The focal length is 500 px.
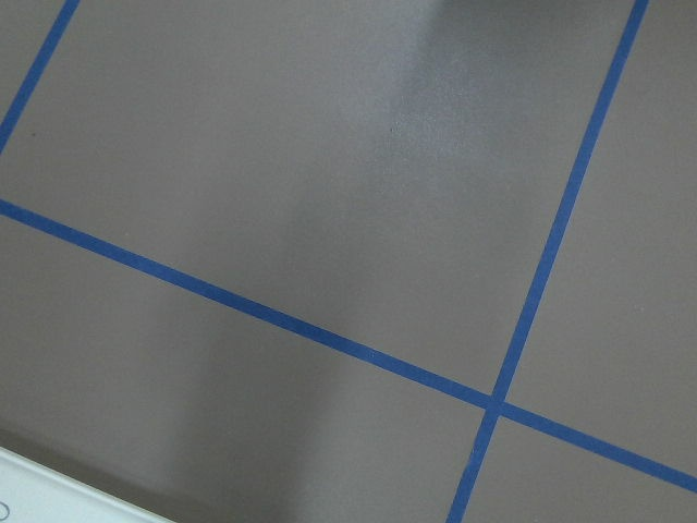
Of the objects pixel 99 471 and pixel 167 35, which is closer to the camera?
pixel 99 471

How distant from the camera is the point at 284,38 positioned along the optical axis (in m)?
0.384

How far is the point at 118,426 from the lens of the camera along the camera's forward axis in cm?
34.8

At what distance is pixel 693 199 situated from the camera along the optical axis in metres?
0.382

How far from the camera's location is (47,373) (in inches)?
13.79

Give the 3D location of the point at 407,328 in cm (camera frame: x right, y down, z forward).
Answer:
(4.3, 5.0, 36.4)

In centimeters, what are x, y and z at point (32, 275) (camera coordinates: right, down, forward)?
(-22.6, 1.1, 35.7)

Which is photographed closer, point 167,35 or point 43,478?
point 43,478

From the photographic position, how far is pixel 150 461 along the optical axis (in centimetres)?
34.7

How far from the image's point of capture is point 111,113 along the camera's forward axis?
14.66 inches

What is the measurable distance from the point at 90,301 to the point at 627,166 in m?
0.410

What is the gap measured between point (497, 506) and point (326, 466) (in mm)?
123

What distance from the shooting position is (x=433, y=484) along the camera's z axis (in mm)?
352

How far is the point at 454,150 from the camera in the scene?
38.0cm

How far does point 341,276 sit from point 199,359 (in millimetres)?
116

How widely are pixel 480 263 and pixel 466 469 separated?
14.7cm

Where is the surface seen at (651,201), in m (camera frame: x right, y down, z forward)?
(0.230, -0.045, 0.381)

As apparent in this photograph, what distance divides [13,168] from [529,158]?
1.254ft

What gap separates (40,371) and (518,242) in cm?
35.4

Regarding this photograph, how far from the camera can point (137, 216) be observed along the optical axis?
14.36 inches
